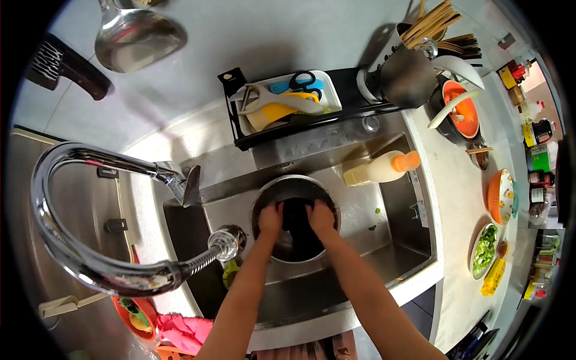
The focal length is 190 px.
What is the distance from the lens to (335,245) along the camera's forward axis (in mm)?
403

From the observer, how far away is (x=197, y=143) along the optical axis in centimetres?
39.1

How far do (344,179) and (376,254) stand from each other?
1.041 feet

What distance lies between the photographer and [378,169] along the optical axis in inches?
15.07

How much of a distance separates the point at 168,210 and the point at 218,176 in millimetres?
181

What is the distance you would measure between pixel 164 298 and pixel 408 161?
674 mm

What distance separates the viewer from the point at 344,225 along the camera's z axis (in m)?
0.603

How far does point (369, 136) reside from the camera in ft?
1.278

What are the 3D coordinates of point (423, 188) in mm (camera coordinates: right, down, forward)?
(347, 17, 379)

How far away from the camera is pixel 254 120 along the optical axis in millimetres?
303

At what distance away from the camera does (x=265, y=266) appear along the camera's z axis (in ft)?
1.365

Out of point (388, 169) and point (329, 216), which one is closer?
point (388, 169)

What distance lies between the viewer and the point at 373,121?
39.4 centimetres

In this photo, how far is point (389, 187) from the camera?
561 millimetres

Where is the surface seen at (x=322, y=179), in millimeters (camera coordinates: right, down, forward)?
(115, -7, 601)

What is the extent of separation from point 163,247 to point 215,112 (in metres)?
0.351

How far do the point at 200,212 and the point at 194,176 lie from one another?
34.3cm

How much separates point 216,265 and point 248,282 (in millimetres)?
263

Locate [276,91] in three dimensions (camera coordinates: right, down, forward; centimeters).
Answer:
(-2.1, -16.3, 30.6)
